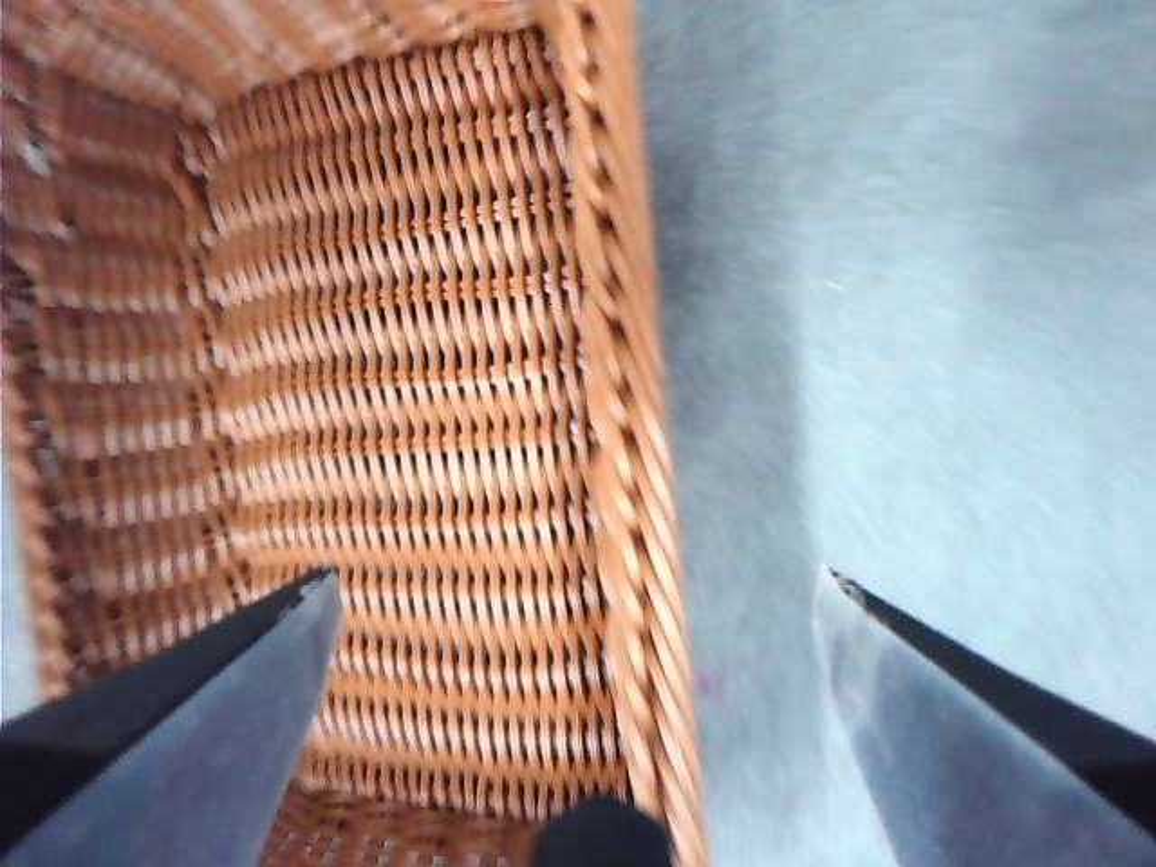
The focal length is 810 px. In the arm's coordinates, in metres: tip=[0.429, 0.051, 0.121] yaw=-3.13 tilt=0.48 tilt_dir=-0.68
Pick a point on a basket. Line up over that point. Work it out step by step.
Basket: pixel (331, 270)
Where the gripper would land: (655, 546)
Error right in the image ≈ -0.113 m
Error up in the image ≈ 0.064 m
Image right, in the arm's axes = (cos(yaw), sin(yaw)) = (cos(-3.13), sin(-3.13)) = (-1.000, -0.012)
Image up, in the arm's axes = (-sin(yaw), cos(yaw)) = (0.012, -1.000)
Move = error right × image right + error up × image up = -0.113 × (-1.000, -0.012) + 0.064 × (0.012, -1.000) = (0.114, -0.063) m
Target = tip + move = (0.429, 0.051) + (0.114, -0.063) = (0.543, -0.012) m
Length of the move = √(0.114² + (-0.063)²) = 0.130 m
Lined up to begin with (within 0.02 m)? 0.130 ≥ 0.02, so no
